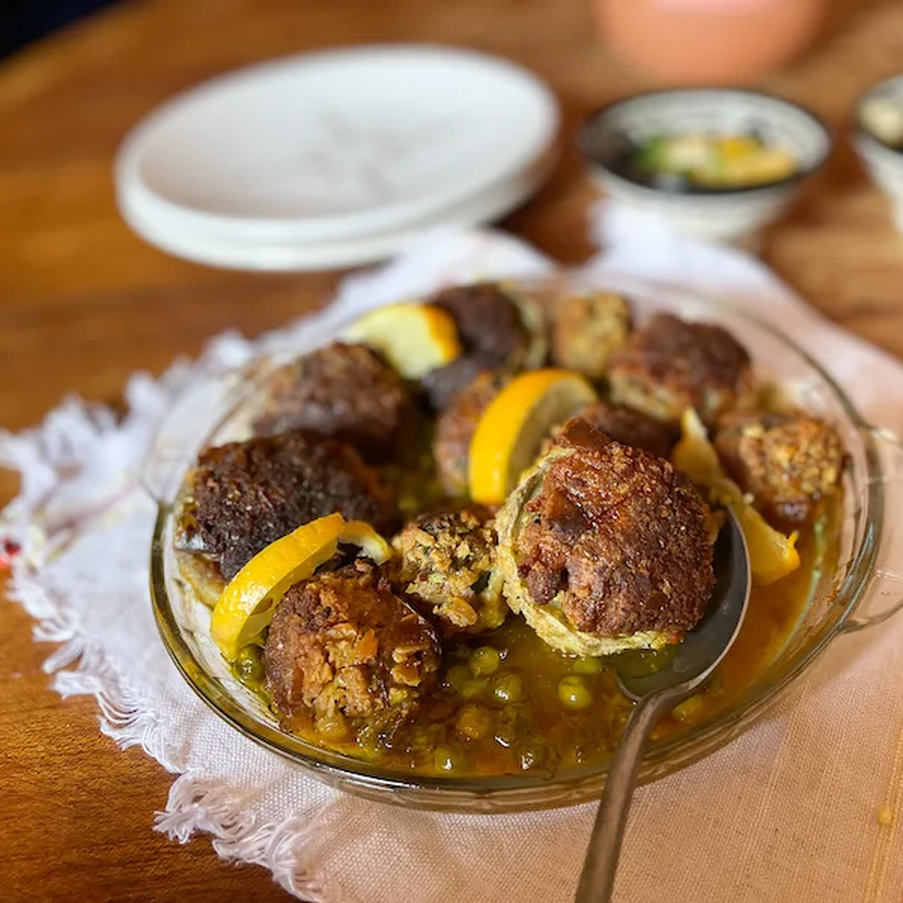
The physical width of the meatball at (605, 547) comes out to 6.9 centimetres.
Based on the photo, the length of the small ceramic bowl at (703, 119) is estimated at 11.7 centimetres.
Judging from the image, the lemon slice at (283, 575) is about 5.9 centimetres long.
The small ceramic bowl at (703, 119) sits 68.0 centimetres from the camera.
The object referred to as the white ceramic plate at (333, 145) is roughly 23.9 centimetres long.
